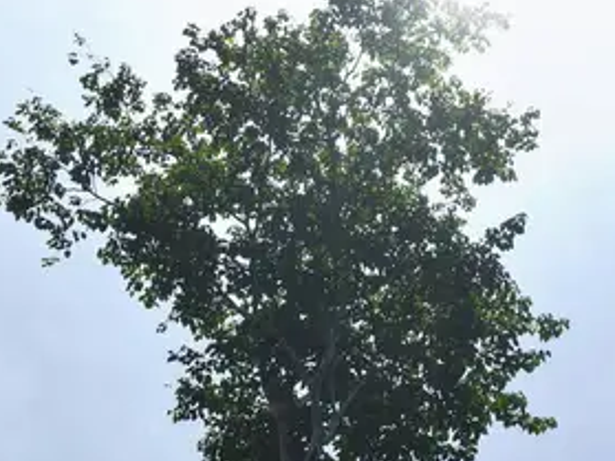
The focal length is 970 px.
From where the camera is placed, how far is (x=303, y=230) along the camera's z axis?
935 inches

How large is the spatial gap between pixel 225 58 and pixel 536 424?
1244 centimetres

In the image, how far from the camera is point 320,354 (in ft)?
79.8

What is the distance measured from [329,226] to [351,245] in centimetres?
72

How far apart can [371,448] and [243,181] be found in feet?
24.3

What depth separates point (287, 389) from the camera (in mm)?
24302

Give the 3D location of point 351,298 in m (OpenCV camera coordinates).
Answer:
(1.07, 1.65, 23.55)

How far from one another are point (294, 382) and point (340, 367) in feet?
4.08

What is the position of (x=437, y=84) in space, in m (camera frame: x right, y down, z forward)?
(3.47, -3.89, 25.67)

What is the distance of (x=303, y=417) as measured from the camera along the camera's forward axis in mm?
24739

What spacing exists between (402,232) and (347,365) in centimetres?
362

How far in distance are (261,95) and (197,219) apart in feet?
12.2

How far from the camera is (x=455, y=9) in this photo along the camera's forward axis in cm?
2637

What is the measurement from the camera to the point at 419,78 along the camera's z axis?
25.7m

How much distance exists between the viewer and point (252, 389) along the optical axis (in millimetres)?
25960

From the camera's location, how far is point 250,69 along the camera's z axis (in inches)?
1006

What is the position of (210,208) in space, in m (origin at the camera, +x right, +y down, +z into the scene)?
(-2.34, -0.54, 23.94)

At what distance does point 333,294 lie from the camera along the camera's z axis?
908 inches
